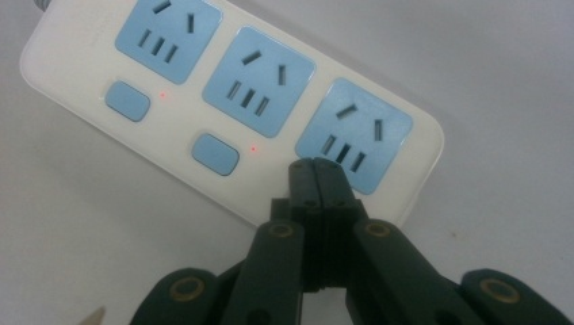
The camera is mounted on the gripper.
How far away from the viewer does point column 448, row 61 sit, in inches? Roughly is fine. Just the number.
5
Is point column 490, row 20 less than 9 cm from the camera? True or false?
False
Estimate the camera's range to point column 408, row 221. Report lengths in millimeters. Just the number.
137
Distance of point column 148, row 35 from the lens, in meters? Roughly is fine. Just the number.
0.12
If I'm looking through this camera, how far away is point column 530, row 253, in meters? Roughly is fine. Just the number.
0.13
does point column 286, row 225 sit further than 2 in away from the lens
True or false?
True
